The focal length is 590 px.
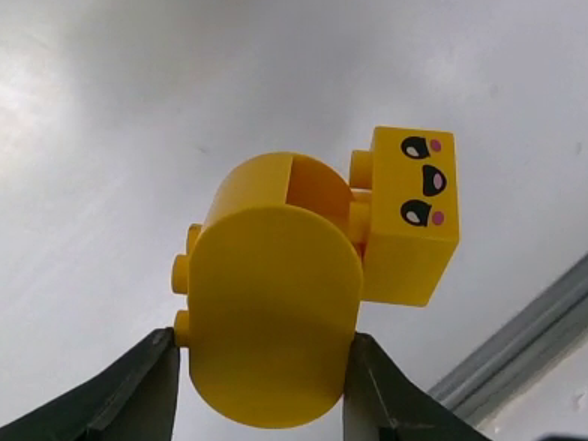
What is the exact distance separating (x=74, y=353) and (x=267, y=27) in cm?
17.3

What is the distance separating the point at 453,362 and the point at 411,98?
0.158m

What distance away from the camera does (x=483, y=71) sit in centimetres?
28.8

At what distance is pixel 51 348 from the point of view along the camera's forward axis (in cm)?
27.0

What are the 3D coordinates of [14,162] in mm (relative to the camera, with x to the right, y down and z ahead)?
(-115, -24, 241)

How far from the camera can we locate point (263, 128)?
0.267 metres

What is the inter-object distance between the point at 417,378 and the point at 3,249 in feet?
0.760

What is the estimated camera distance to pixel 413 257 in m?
0.138

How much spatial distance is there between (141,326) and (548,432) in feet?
0.893

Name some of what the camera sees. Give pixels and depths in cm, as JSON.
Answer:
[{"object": "orange-yellow rounded plastic lego", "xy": [270, 306], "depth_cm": 13.4}]

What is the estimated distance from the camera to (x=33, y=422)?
85 millimetres

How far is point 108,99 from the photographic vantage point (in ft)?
0.801

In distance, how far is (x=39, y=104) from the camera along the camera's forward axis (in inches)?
9.34

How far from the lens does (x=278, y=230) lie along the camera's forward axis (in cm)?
12.6

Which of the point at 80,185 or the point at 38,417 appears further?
the point at 80,185

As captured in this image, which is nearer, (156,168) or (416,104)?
(156,168)

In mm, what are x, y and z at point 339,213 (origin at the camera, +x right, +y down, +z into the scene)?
(11, -1, 144)

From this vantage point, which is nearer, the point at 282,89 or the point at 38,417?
the point at 38,417
